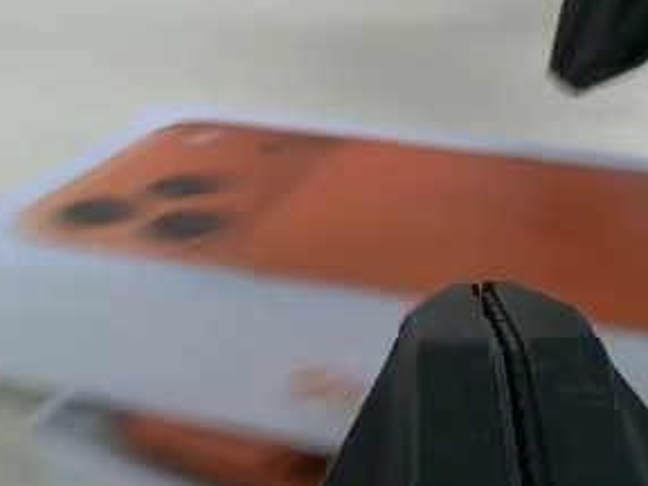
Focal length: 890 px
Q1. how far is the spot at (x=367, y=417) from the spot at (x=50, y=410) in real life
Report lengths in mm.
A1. 132 millimeters.

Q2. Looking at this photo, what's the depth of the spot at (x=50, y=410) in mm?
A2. 190 millimeters.

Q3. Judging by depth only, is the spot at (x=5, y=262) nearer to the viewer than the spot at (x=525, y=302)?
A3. No.

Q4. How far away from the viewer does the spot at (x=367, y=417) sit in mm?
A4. 74 millimeters.

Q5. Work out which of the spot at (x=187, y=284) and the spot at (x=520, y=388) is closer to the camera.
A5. The spot at (x=520, y=388).

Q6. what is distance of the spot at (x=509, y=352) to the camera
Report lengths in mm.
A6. 74 millimeters.

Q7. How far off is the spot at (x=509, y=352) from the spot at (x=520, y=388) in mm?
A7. 5 millimeters.

